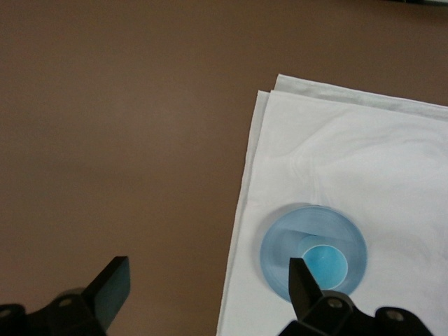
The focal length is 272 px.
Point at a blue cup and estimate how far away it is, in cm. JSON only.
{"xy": [324, 264], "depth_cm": 49.1}
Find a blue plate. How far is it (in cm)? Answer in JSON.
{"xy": [280, 244], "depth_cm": 52.2}
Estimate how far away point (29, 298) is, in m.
0.602
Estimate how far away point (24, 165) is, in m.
0.576
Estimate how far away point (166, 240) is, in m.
0.556
